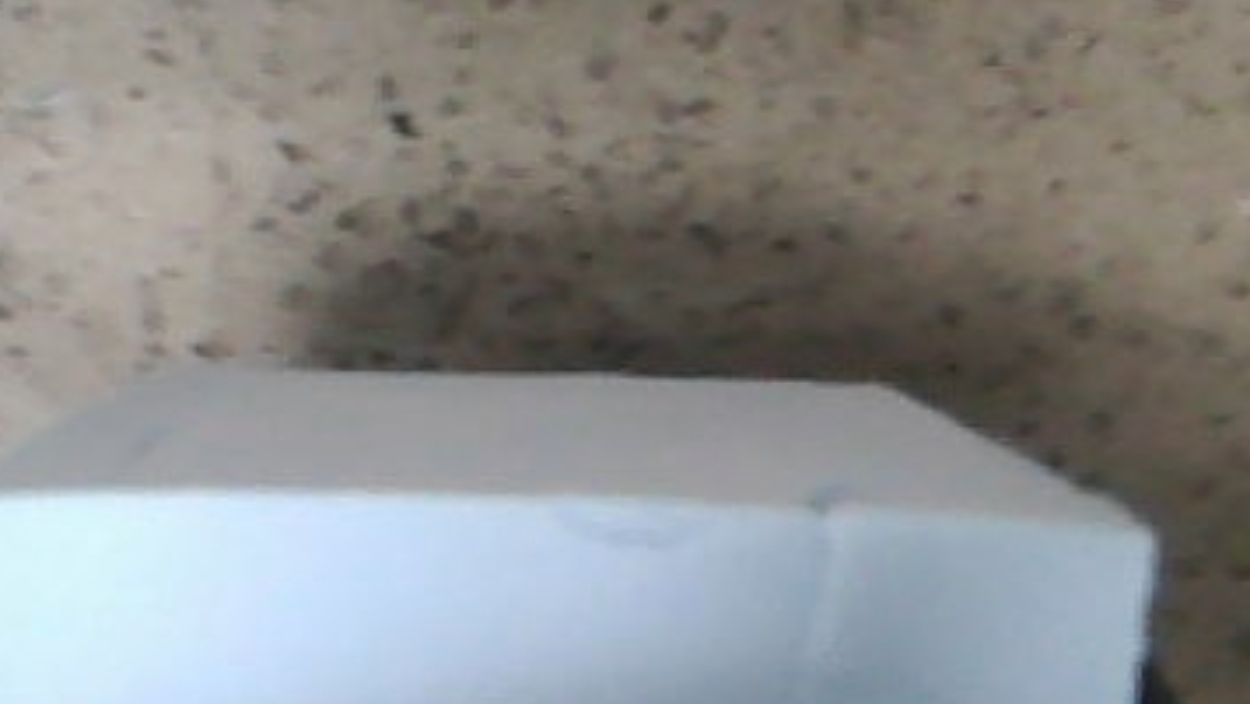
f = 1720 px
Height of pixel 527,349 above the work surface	0.0 cm.
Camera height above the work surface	17.0 cm.
